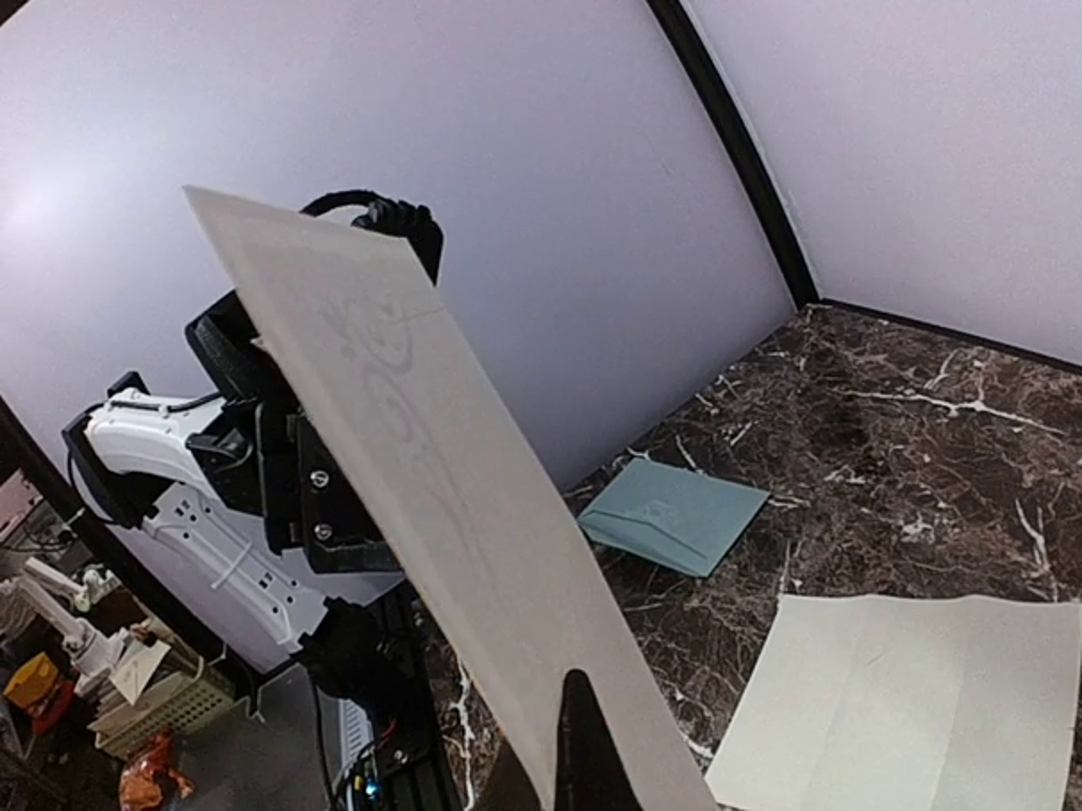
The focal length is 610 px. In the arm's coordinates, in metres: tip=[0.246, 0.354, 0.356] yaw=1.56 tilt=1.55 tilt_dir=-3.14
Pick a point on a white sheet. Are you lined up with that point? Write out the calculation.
White sheet: at (882, 702)
Spot straight below the gripper: (556, 694)
Offset right in the image ≈ 0.073 m
Offset up in the image ≈ 0.150 m
Image right, in the arm's axes = (cos(yaw), sin(yaw)) = (cos(1.56), sin(1.56)) = (0.011, 1.000)
Image up, in the arm's axes = (-sin(yaw), cos(yaw)) = (-1.000, 0.011)
Move = offset right × image right + offset up × image up = 0.073 × (0.011, 1.000) + 0.150 × (-1.000, 0.011) = (-0.149, 0.075) m
New position = tip + move = (0.246, 0.354) + (-0.149, 0.075) = (0.097, 0.429) m
Distance to move = √((-0.149)² + 0.075²) = 0.167 m
Lined up (within 0.02 m)? 0.167 ≥ 0.02, so no
